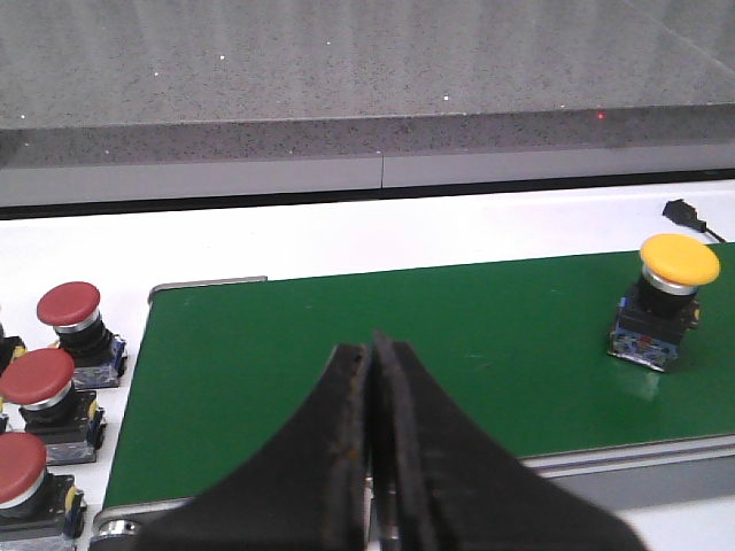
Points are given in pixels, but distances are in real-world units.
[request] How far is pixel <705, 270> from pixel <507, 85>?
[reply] 320 millimeters
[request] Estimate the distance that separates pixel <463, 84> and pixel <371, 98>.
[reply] 98 millimeters
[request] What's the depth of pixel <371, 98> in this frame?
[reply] 546 millimeters
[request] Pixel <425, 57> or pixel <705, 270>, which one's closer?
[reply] pixel <705, 270>
